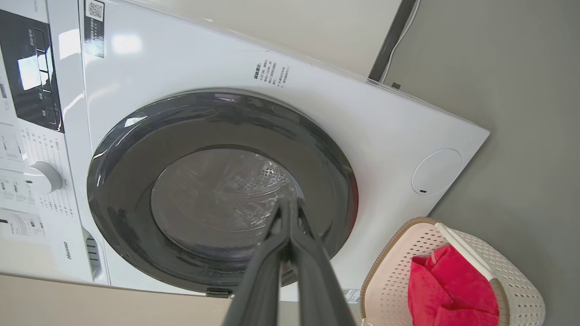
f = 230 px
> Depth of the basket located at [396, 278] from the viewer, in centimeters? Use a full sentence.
The distance from the camera to the basket located at [396, 278] is 48.5 centimeters.
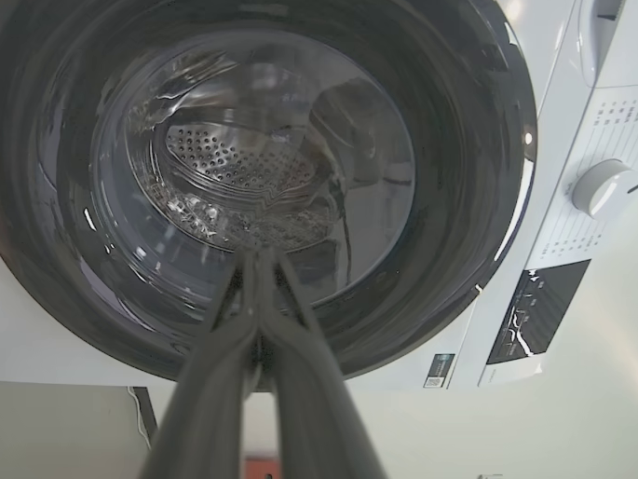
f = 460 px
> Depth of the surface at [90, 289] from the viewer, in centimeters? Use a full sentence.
The distance from the camera to the surface at [90, 289] is 41.8 centimeters.
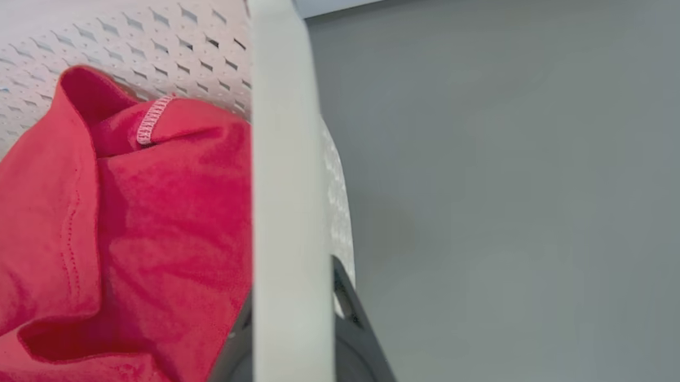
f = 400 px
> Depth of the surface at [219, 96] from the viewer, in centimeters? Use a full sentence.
The distance from the camera to the surface at [219, 96] is 16.7 centimeters.
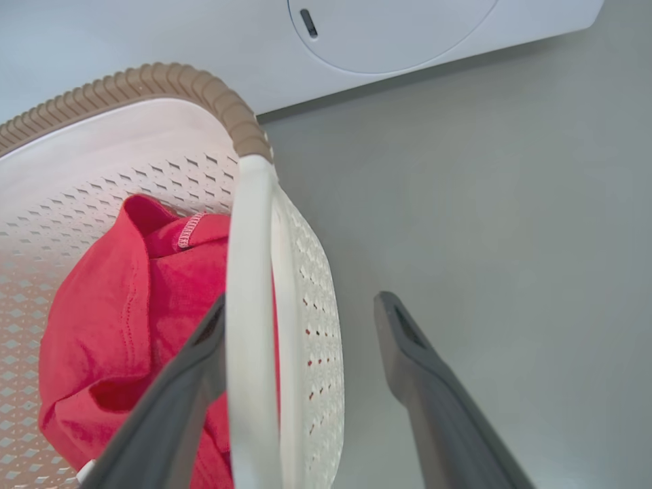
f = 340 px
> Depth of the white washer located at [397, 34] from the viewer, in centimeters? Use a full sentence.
The distance from the camera to the white washer located at [397, 34] is 17.6 centimeters.
